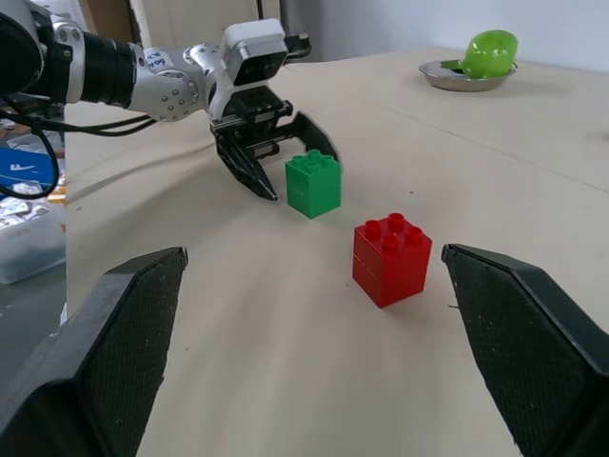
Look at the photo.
- From the camera, how far is the spot at [116, 354]? Roughly is fine.
- 6 cm
- What's the z-distance of the spot at [309, 173] from the camera? Roughly is fine.
- 28 cm
- What's the depth to the spot at [151, 113]? Roughly is fine.
- 35 cm
- So how far is the spot at [17, 29] from the spot at [417, 246]? Roughly is fine.
- 29 cm
- how far the spot at [309, 173] from the spot at [151, 113]
Roughly is fine.
- 18 cm
- Depth to the spot at [169, 195], please. Roughly is fine.
- 33 cm
